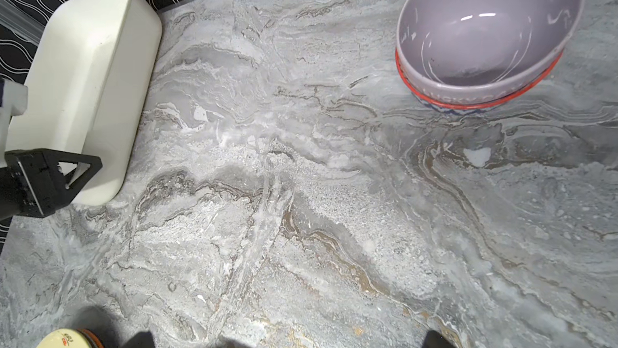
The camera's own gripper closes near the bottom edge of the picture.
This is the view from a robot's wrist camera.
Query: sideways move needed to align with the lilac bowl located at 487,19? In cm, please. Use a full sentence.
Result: Relative to the jaws, the side-to-side position of the lilac bowl located at 487,19 is 18.1 centimeters to the right.
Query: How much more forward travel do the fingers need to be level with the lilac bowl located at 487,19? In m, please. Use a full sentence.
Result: Ignoring sideways offset, the lilac bowl located at 487,19 is ahead of the fingertips along the gripper's axis by 0.214 meters.
